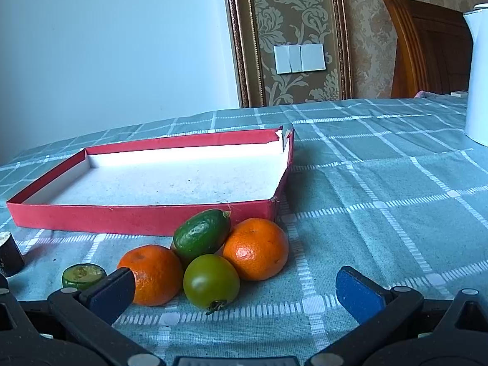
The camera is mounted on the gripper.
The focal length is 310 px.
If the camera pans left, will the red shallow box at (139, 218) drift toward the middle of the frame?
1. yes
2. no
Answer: 1
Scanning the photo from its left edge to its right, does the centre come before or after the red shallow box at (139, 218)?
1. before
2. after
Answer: 2
